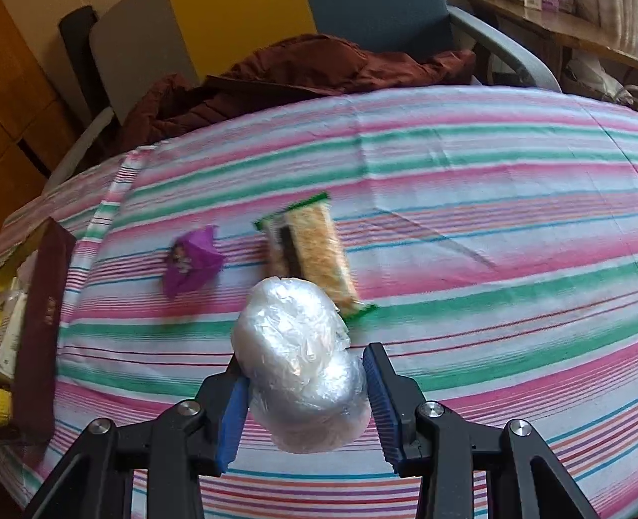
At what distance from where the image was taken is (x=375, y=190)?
0.249 m

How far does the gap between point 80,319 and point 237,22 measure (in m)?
0.829

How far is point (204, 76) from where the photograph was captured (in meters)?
0.772

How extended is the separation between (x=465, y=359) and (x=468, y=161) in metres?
0.179

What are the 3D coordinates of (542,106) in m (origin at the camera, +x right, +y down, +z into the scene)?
(0.283, -0.195, 0.277)

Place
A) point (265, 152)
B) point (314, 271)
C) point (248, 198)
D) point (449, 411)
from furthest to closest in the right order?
point (265, 152), point (248, 198), point (314, 271), point (449, 411)

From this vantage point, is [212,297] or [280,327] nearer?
[280,327]

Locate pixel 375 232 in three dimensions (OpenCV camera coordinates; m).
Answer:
(0.042, -0.020, 0.227)

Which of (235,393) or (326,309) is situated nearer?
(235,393)

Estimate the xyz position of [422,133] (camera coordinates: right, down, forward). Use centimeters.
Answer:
(10.4, -12.7, 28.0)

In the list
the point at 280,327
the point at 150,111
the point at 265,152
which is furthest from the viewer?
the point at 150,111

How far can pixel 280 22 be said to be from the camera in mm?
651

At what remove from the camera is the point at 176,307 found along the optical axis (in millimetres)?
226

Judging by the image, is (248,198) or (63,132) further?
(63,132)

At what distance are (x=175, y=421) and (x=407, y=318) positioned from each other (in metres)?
0.149

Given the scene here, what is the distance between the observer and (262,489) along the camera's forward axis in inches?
5.45

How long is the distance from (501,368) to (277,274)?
0.155 metres

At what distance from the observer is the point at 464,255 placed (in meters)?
0.198

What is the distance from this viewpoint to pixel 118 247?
0.286 m

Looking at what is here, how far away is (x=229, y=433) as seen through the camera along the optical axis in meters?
0.074

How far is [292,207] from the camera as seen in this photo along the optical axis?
0.767 feet

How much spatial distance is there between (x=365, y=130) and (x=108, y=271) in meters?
0.306

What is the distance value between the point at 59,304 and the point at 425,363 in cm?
37.0
